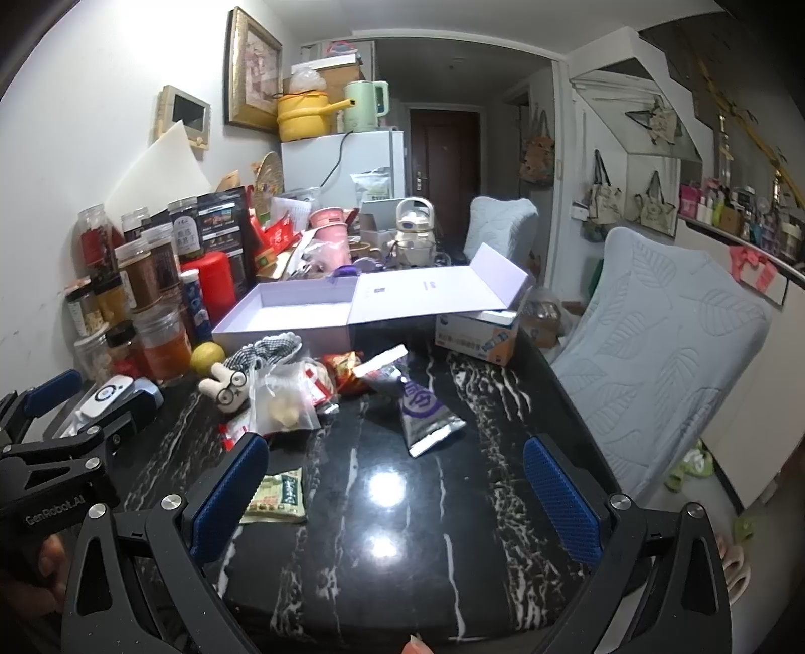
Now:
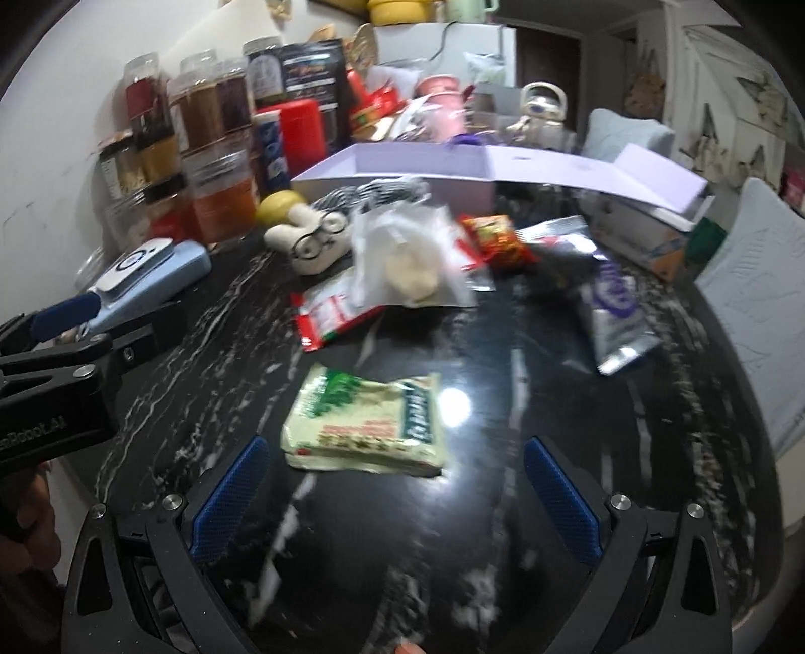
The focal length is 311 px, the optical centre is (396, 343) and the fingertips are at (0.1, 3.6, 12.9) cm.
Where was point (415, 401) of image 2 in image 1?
[289, 484]
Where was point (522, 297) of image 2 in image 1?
[363, 412]
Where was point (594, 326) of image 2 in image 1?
[405, 426]
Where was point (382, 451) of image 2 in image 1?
[272, 510]
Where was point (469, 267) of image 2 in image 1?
[323, 399]
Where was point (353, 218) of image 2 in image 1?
[250, 373]
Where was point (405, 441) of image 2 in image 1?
[283, 504]
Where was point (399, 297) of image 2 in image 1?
[278, 426]
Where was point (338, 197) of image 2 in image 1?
[241, 357]
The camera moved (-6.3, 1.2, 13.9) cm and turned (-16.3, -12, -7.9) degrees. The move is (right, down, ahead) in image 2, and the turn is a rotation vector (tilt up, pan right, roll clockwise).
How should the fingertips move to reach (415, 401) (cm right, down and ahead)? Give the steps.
Same point in image 1: (289, 484)
Lens distortion: too large to triangulate
Estimated depth ≈ 15.4 cm
Right of the camera = (x - centre x) * depth / focal length = (415 - 396) * 15.4 / 311 = 0.9 cm
Down from the camera = (y - centre y) * depth / focal length = (401 - 343) * 15.4 / 311 = 2.9 cm
From the fingertips = (right, down, depth) - fingertips = (0.9, 2.9, 15.4) - (0.1, 3.6, 12.9) = (0.8, -0.7, 2.5) cm
Between the fingers? no
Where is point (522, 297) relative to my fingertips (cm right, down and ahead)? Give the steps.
Same point in image 1: (363, 412)
Lens distortion: too large to triangulate
Estimated depth ≈ 22.5 cm
Right of the camera ≈ 9.8 cm
Down from the camera ≈ -3.5 cm
From the fingertips = (right, down, depth) - fingertips = (9.8, -3.5, 22.5) - (0.1, 3.6, 12.9) = (9.7, -7.1, 9.6) cm
Between the fingers? no
